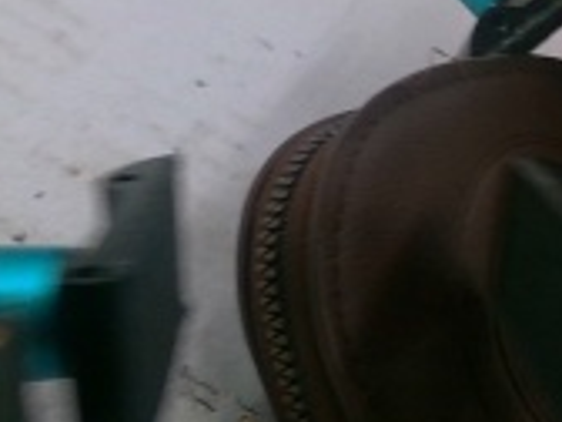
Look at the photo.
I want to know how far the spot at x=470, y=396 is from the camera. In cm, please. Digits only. 9.9
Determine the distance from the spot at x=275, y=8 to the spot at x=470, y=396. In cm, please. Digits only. 15.9
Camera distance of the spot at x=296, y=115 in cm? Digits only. 19.5
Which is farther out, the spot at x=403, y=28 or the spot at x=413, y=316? spot at x=403, y=28
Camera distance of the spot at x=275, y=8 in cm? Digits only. 22.8
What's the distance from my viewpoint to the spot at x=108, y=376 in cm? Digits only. 7.8
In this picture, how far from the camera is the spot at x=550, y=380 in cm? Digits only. 8.8
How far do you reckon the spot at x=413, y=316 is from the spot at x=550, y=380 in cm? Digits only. 1.9
